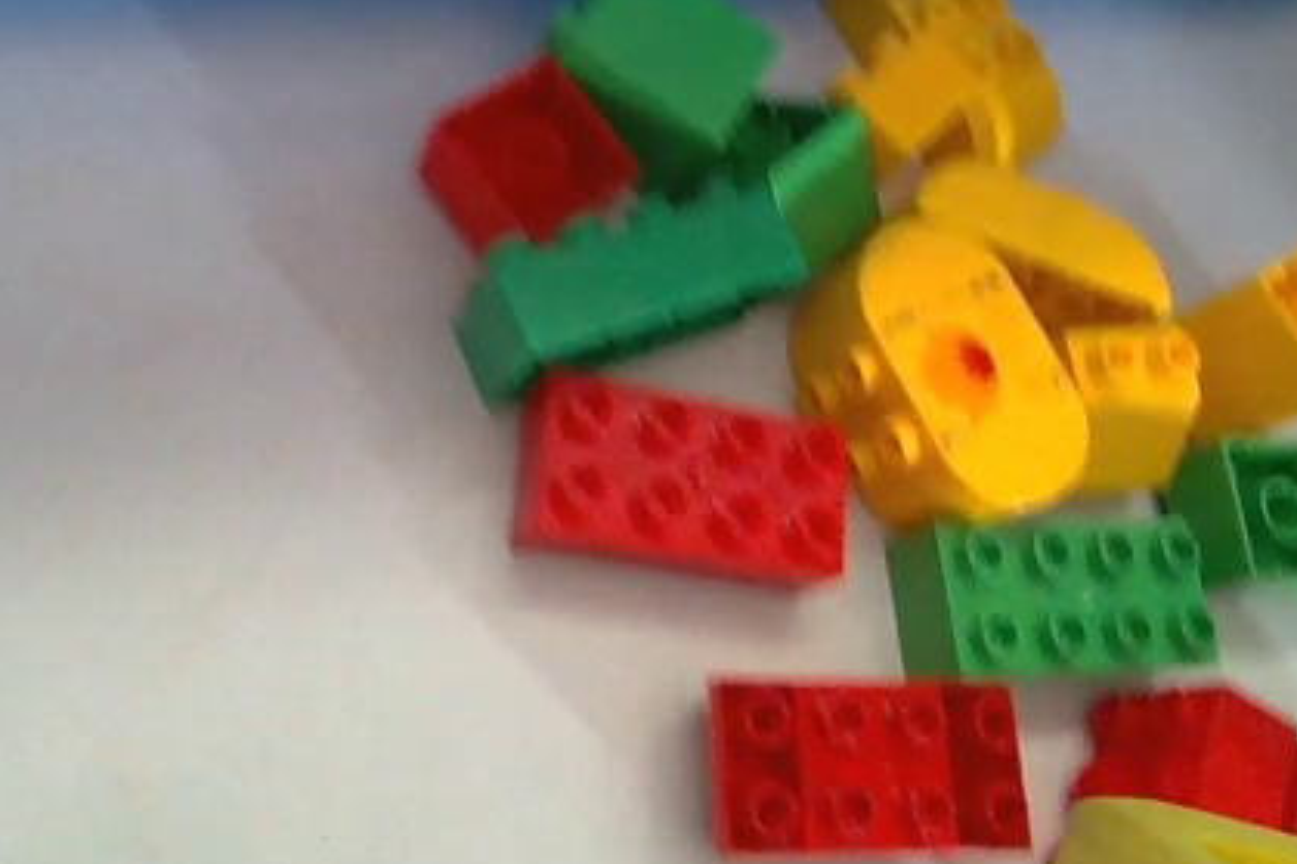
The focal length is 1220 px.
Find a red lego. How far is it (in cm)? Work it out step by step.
Position in the image: (645, 475)
Edges: (522, 455), (843, 502)
Size in pixels = √((843 - 522)² + (502 - 455)²) = 324 px
Physical size ≈ 6.5 cm
Distance from the camera = focal length × physical size / size in pixels = 1220 × 6.5 / 324 = 24.5 cm
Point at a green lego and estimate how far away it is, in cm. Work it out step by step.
Position in the image: (1063, 599)
Edges: (896, 604), (1203, 595)
Size in pixels = √((1203 - 896)² + (604 - 595)²) = 307 px
Physical size ≈ 6.6 cm
Distance from the camera = focal length × physical size / size in pixels = 1220 × 6.6 / 307 = 26.2 cm
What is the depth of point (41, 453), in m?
0.223
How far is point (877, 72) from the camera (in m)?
0.265
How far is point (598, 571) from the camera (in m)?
0.243
